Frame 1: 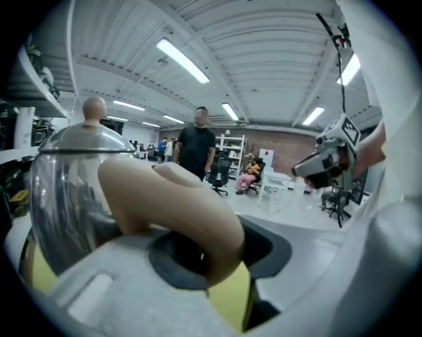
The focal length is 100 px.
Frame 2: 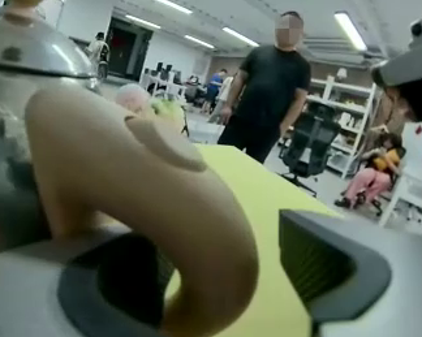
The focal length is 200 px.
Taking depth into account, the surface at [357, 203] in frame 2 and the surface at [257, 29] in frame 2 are 4.44 metres apart.
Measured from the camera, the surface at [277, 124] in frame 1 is 3.79 metres away.
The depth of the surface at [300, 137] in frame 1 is 3.38 metres.
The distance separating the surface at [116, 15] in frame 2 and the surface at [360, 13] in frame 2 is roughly 5.26 metres.
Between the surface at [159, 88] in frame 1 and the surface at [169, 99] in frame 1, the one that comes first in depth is the surface at [159, 88] in frame 1.
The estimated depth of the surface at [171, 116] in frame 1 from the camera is 4.37 metres.
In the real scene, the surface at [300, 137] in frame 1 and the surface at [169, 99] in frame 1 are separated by 5.42 metres, point to point.
